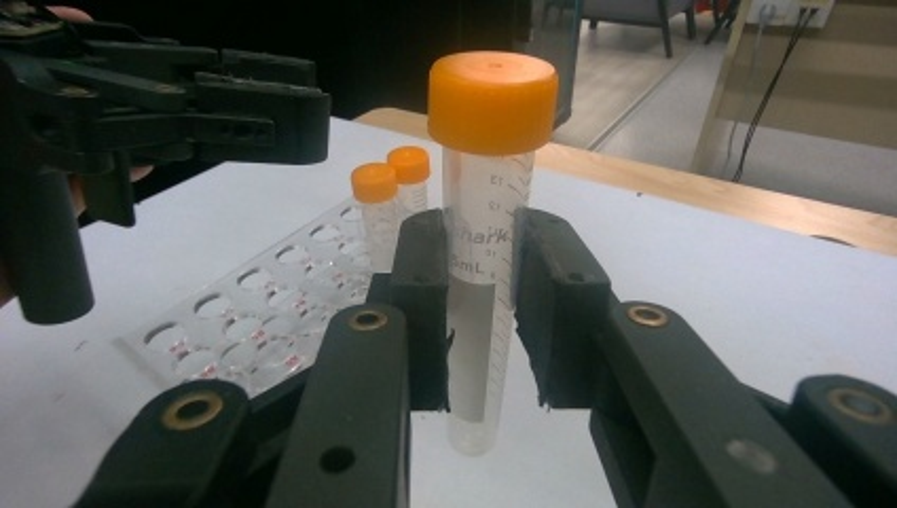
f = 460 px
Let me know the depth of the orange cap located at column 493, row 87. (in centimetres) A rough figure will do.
6 cm
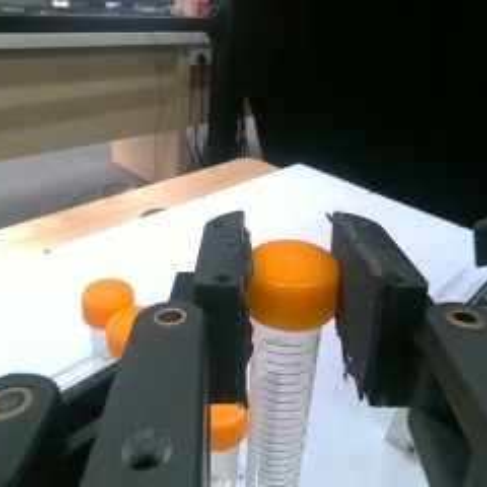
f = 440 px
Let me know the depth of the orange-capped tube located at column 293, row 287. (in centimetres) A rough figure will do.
9 cm
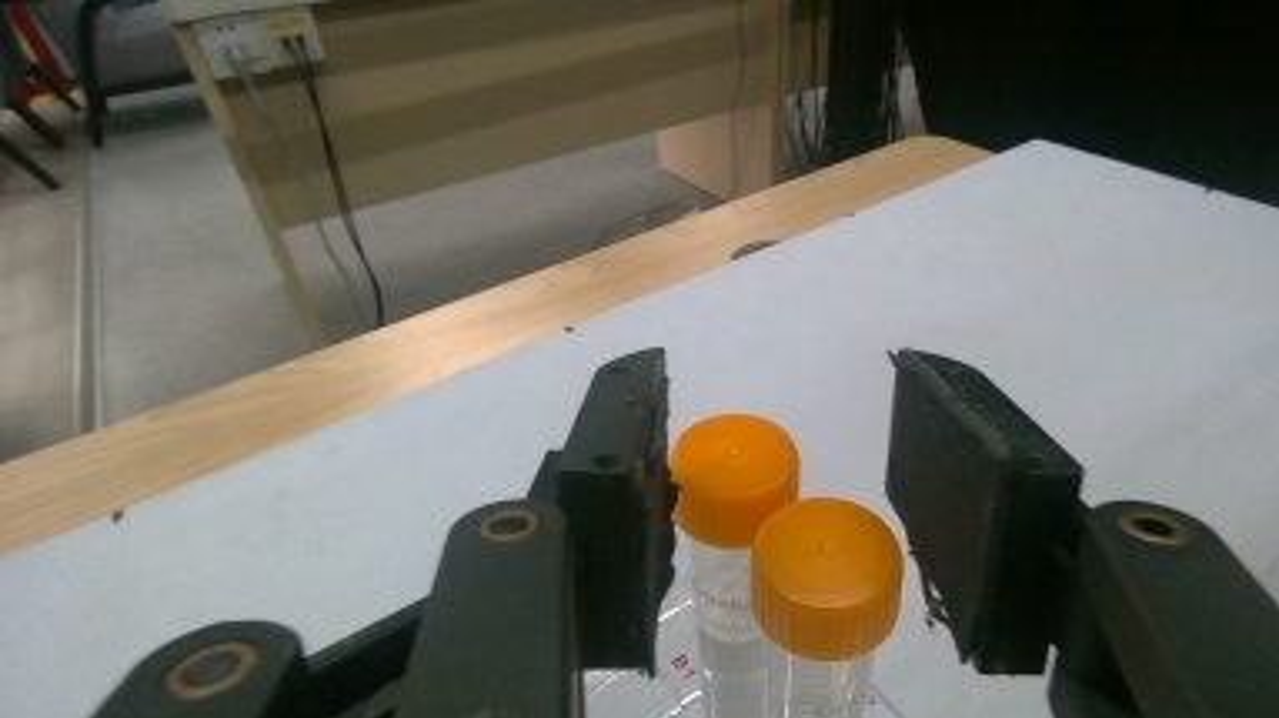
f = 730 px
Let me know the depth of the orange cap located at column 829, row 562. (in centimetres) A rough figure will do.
10 cm
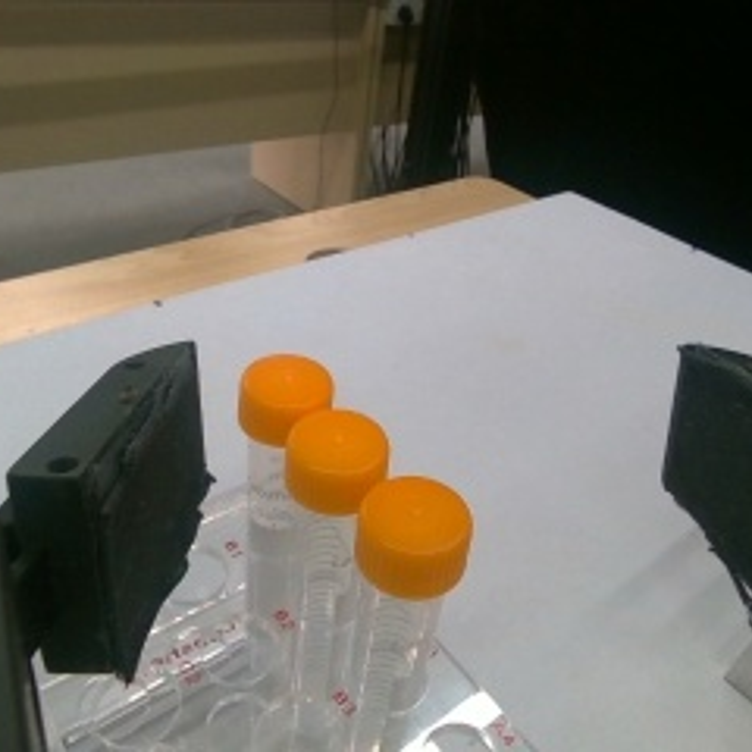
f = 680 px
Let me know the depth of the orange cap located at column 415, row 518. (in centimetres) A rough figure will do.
12 cm
